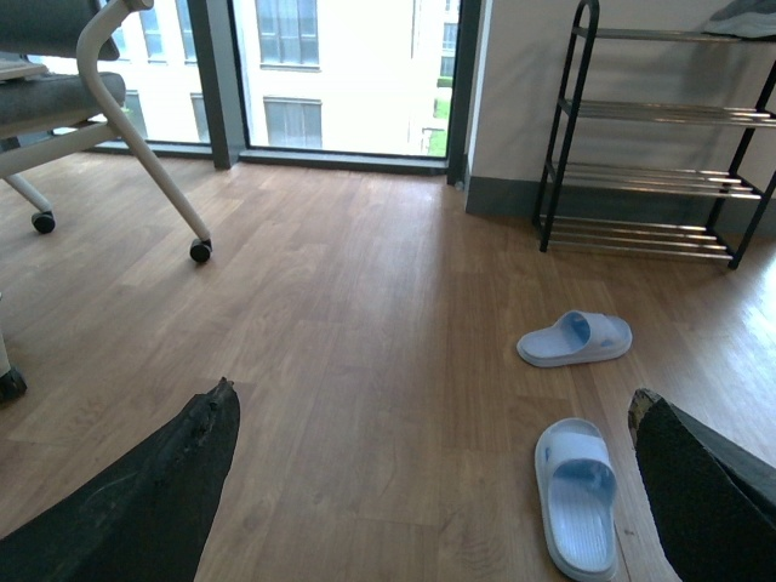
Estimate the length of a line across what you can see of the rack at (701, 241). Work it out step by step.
Actual size: about 49.4 cm
Edges: (553, 122), (740, 161)
Apparent size = sqrt((740 - 553)^2 + (161 - 122)^2) = 191 px
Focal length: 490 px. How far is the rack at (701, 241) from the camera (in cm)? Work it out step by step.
Distance = focal length * actual size / apparent size = 490 * 49.4 / 191 = 126.7 cm
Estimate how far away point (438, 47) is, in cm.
179.5
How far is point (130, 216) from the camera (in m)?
1.365
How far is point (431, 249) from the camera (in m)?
1.237
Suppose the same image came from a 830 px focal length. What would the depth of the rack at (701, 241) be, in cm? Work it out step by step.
Distance = focal length * actual size / apparent size = 830 * 49.4 / 191 = 214.7 cm
